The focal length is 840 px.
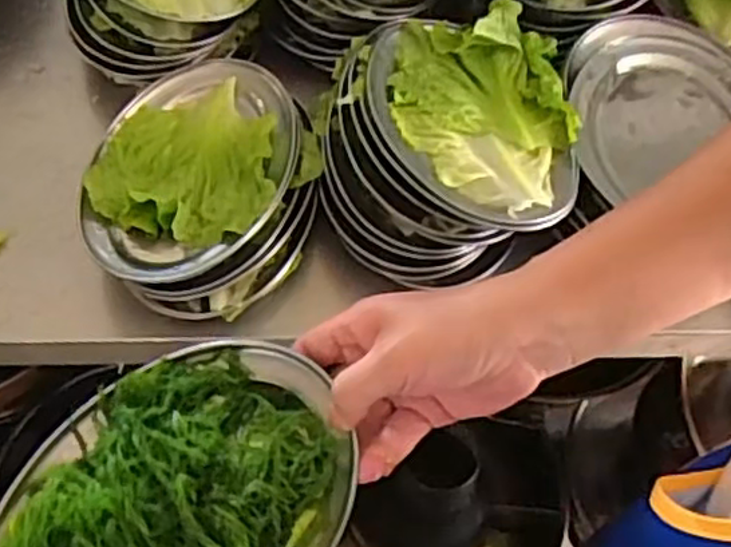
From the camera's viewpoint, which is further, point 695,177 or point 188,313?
point 188,313

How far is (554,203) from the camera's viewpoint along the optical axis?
1.939 ft

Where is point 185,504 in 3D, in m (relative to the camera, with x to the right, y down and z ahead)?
(-0.087, 0.112, 0.400)

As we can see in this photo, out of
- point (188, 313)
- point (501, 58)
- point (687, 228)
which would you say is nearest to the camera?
point (687, 228)

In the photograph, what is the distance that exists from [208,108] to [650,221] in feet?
1.238

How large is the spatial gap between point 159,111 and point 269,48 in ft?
0.458

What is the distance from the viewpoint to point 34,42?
72.6 cm

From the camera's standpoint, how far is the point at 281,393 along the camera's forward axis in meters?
0.451

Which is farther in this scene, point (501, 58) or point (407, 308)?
point (501, 58)

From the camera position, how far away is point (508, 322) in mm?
407

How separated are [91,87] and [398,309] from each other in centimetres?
42.0

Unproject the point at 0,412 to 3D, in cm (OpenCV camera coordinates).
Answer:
(-44.2, 16.9, 97.7)

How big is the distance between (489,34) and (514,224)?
16.9 centimetres

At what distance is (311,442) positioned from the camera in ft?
1.437

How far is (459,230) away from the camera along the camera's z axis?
0.588 m

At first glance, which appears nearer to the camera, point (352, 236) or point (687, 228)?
point (687, 228)

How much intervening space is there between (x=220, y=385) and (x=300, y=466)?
2.51 inches

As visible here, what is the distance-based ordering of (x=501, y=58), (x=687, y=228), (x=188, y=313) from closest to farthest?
1. (x=687, y=228)
2. (x=188, y=313)
3. (x=501, y=58)

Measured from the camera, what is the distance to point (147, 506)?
394 mm

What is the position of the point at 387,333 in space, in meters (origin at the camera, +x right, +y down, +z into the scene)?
(0.010, 0.030, 0.420)

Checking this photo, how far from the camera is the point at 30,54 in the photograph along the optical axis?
0.725 meters

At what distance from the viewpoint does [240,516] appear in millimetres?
405
